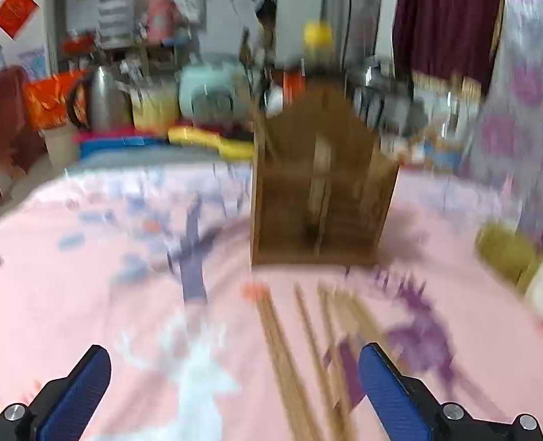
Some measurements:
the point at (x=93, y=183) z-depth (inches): 19.0
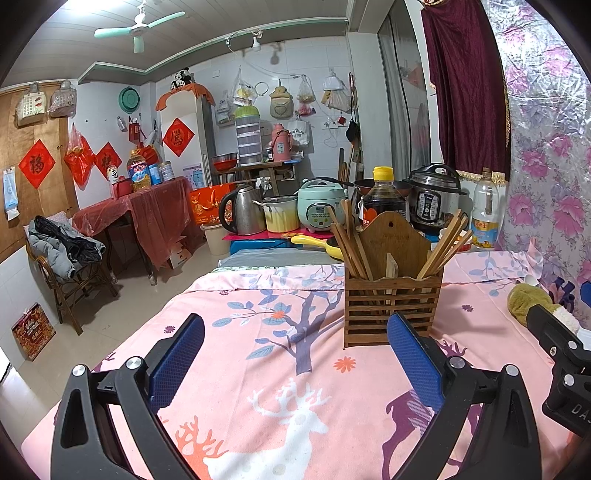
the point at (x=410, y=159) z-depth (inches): 74.8
